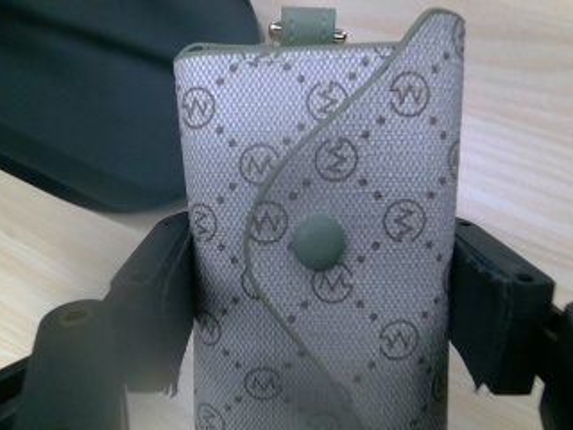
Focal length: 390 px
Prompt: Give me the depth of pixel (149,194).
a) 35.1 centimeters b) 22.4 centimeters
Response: b

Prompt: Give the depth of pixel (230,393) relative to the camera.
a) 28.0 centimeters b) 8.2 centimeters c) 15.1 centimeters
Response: b

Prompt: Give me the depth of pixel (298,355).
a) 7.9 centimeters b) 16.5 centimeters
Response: a

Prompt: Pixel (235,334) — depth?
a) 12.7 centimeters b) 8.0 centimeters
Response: b

